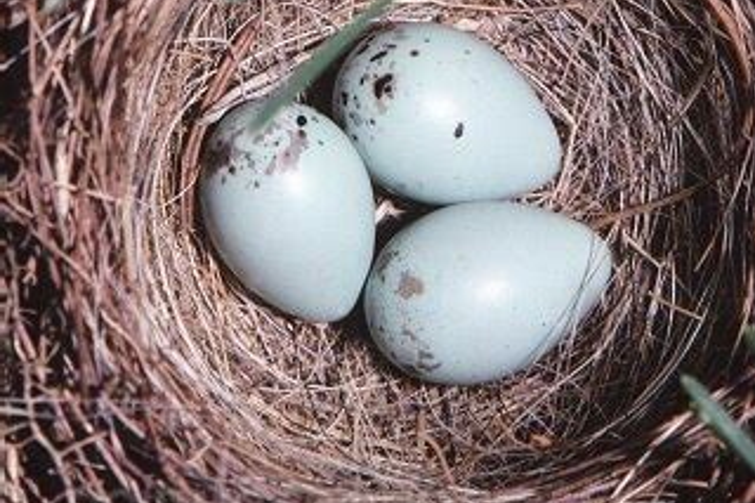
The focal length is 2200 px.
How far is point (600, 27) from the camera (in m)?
0.184
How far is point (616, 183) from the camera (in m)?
0.186
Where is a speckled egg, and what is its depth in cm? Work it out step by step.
Position in the image: (482, 291)
Endpoints: (369, 324), (607, 253)
Size in the image = sqrt((607 - 369)^2 + (324 - 253)^2) = 248 px
True size ≈ 2.0 cm
Depth = focal length * true size / size in the image = 2200 * 2.0 / 248 = 17.7 cm
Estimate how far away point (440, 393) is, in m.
0.184
